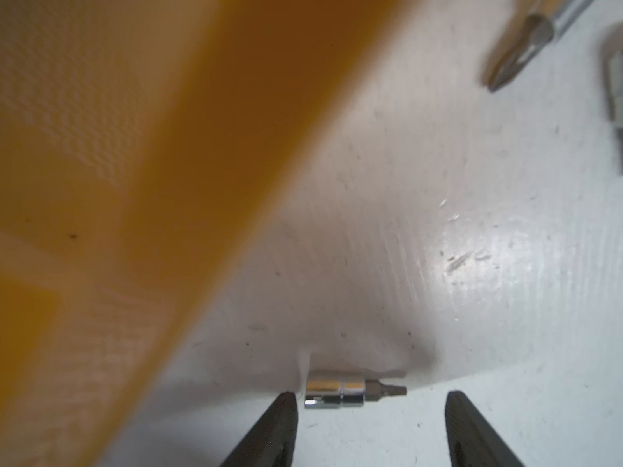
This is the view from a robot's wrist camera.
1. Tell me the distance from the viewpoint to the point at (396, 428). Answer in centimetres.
10.5 cm
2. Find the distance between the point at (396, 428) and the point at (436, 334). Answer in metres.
0.047 m
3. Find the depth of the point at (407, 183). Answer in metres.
0.075 m
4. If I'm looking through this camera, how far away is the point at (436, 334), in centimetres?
8.9 cm
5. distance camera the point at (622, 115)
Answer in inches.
2.4 in
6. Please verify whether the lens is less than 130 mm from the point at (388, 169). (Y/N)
Y
